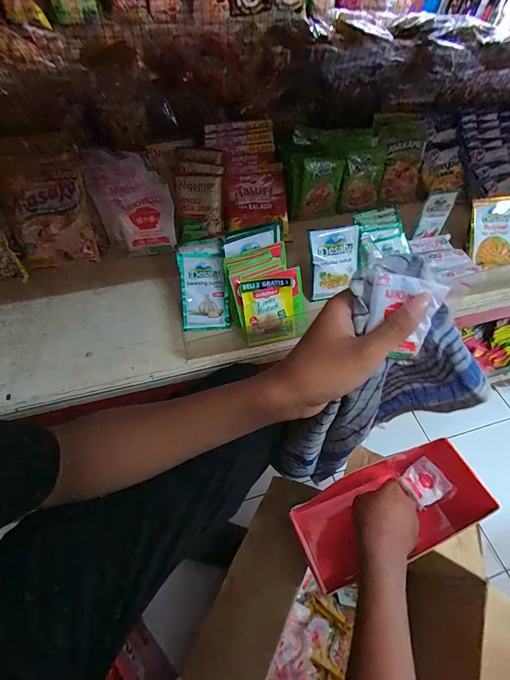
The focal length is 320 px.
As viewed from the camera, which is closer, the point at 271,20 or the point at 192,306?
the point at 192,306

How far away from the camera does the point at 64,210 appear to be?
0.514 metres

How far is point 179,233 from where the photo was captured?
0.547 metres

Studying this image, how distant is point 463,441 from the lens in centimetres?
91.9

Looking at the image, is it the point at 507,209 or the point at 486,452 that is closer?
the point at 507,209

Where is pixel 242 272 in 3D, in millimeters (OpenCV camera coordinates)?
(-16, -89, 422)

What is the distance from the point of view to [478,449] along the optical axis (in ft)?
2.972

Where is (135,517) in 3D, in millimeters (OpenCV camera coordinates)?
(-127, 189, 341)

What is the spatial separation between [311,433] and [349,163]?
494 mm

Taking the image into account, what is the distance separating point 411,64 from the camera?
0.618 meters

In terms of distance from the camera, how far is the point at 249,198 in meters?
0.581

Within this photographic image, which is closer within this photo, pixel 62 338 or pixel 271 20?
pixel 62 338

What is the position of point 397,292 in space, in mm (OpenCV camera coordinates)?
(110, -37, 248)

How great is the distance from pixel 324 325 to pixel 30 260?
0.518 metres

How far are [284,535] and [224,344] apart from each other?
328 millimetres

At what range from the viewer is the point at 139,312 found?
1.571ft

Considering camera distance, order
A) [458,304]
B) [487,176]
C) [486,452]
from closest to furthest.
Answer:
[458,304] → [487,176] → [486,452]

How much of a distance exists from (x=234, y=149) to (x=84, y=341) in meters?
0.406

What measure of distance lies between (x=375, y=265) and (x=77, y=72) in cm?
64.8

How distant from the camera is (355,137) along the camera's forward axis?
0.565 m

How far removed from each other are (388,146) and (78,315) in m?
0.642

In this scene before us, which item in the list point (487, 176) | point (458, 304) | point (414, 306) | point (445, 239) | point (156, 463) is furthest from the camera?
point (487, 176)

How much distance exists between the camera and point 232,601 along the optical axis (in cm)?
48.8
